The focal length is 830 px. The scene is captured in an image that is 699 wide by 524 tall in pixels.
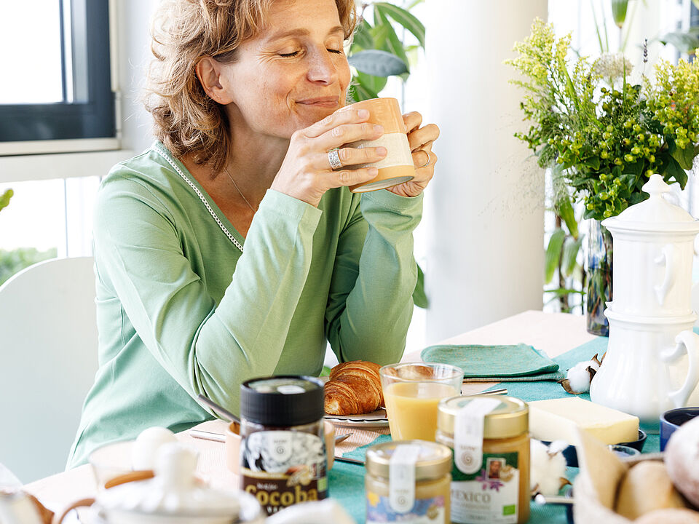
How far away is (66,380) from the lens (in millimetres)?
1546

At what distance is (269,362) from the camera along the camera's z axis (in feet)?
3.79

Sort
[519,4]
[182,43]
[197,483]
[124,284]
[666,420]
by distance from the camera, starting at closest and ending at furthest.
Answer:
[197,483]
[666,420]
[124,284]
[182,43]
[519,4]

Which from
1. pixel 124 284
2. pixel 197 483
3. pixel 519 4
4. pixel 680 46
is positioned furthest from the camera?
pixel 680 46

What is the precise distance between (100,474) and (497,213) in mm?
1707

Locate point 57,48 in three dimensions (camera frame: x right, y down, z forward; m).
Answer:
(-0.81, -0.60, 2.29)

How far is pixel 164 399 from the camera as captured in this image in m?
1.29

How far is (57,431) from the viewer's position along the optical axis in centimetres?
152

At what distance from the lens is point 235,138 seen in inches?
59.6

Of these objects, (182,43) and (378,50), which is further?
(378,50)

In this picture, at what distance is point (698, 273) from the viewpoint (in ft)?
15.1

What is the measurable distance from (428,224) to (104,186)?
1229 mm

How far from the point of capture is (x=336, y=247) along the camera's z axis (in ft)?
5.12

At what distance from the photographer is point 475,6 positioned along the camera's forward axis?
2.20 metres

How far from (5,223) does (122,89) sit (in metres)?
0.51

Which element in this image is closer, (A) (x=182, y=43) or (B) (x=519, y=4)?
(A) (x=182, y=43)

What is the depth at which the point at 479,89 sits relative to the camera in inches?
88.0

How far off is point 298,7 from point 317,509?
3.20 feet

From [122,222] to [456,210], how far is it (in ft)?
4.12

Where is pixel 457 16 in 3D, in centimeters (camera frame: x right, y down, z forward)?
(29, -65, 223)

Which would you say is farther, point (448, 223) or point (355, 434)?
point (448, 223)

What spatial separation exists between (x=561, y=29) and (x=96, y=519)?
3.96 meters

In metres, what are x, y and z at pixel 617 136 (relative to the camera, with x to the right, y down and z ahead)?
(0.46, -0.21, 1.45)
